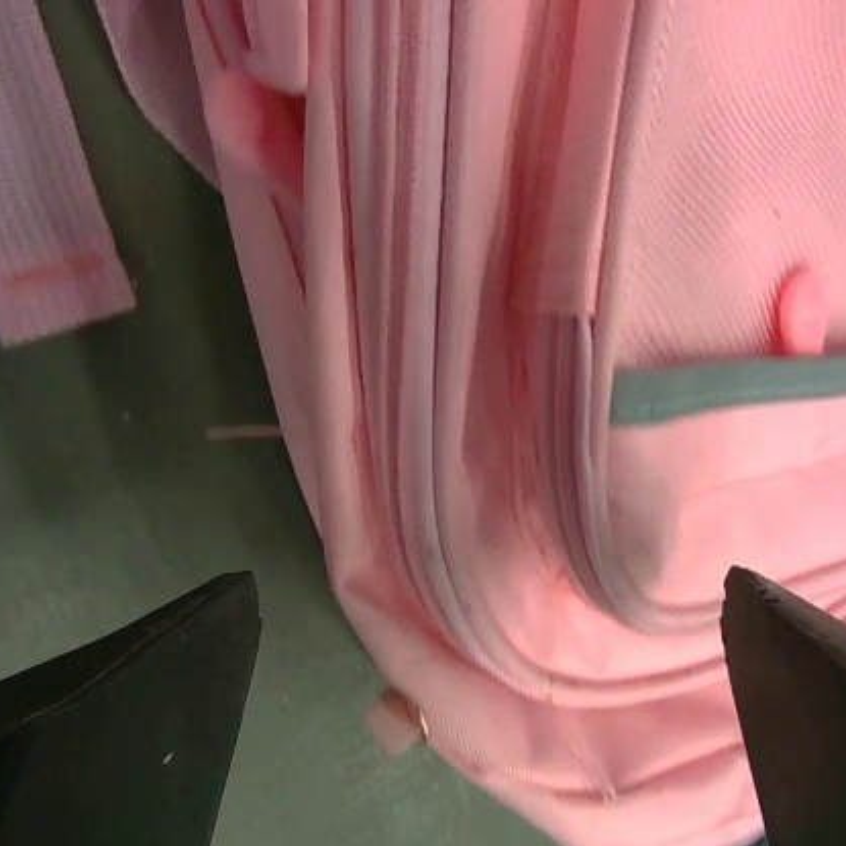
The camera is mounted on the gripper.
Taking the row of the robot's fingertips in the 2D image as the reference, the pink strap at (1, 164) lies above it.
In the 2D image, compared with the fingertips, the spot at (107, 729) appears lower.
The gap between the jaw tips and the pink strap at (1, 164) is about 11.6 cm.
